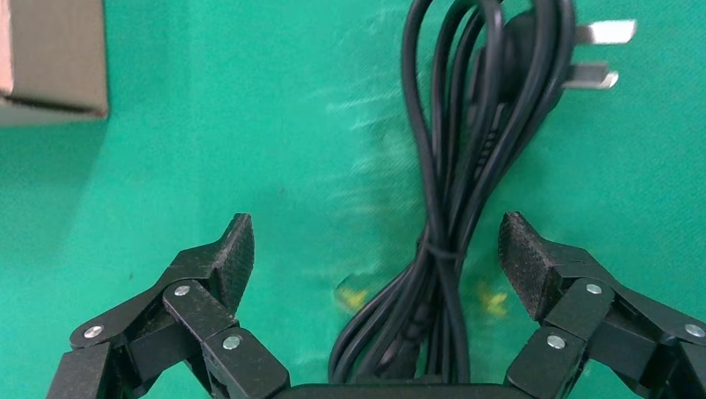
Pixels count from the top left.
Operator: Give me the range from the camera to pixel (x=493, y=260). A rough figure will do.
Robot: 0.16 metres.
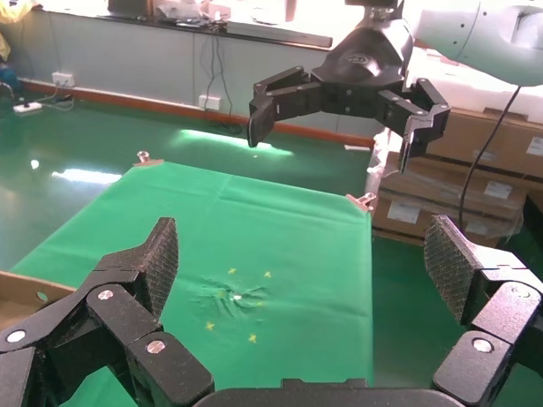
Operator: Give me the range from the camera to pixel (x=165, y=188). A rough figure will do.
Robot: 0.88 metres.
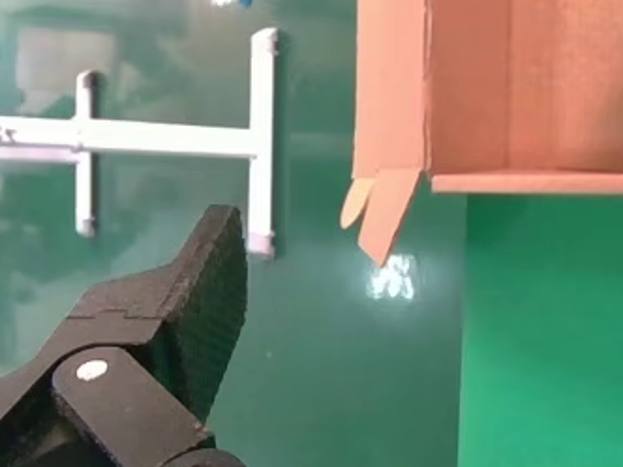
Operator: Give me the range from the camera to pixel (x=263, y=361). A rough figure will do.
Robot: 2.00 metres.
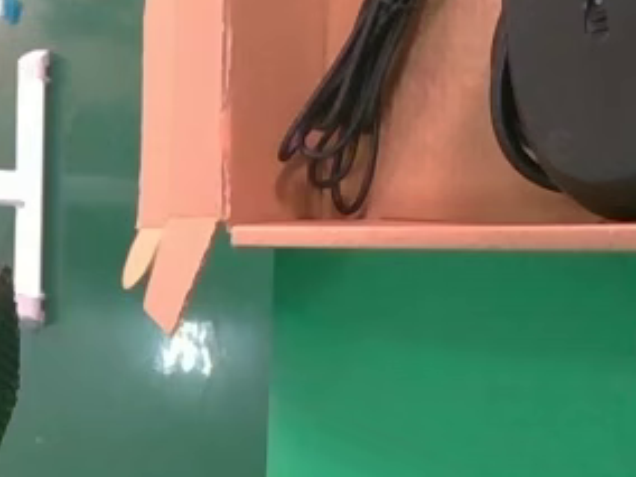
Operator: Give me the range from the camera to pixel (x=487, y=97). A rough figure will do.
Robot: 0.34 metres.
